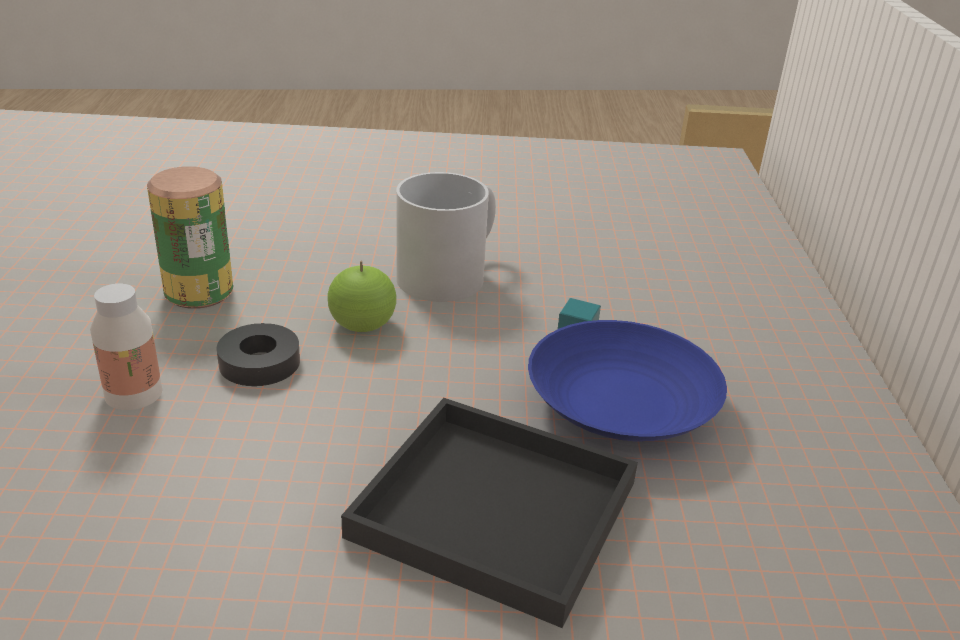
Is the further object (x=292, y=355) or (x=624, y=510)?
(x=292, y=355)

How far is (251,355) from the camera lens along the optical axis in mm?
786

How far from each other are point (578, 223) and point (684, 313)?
0.700ft

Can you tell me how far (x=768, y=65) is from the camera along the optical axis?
3859mm

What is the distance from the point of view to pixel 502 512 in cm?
66.3

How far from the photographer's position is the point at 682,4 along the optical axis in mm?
3666

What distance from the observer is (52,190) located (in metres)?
1.084

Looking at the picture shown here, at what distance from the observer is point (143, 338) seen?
0.723 metres

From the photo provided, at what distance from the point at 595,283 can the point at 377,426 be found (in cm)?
32.3

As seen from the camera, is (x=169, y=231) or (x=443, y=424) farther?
(x=169, y=231)

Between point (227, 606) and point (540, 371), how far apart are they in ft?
1.057

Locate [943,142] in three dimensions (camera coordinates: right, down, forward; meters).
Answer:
(0.415, -0.159, 0.819)

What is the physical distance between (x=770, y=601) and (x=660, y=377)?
245mm

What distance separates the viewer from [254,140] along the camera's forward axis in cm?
124.6

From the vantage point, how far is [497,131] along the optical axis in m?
3.343

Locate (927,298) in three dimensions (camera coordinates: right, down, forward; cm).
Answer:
(40.8, -2.0, 83.4)

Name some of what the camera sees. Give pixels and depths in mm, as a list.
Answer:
- bottle (125, 349): 716 mm

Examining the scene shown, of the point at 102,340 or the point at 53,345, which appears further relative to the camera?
the point at 53,345
